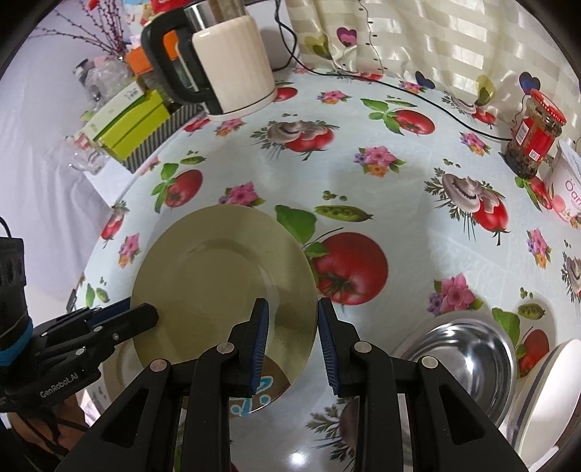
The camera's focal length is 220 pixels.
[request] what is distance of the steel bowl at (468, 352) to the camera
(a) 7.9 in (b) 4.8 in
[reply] (b)
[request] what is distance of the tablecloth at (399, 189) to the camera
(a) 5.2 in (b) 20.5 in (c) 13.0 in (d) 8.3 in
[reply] (d)
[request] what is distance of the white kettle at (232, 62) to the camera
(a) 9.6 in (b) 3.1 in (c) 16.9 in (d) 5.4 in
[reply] (a)
